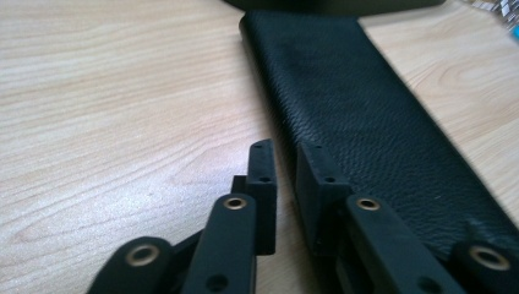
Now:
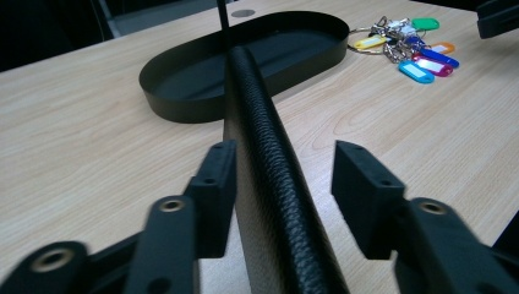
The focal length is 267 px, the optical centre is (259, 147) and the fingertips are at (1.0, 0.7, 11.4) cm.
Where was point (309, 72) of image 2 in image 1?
[406, 4]
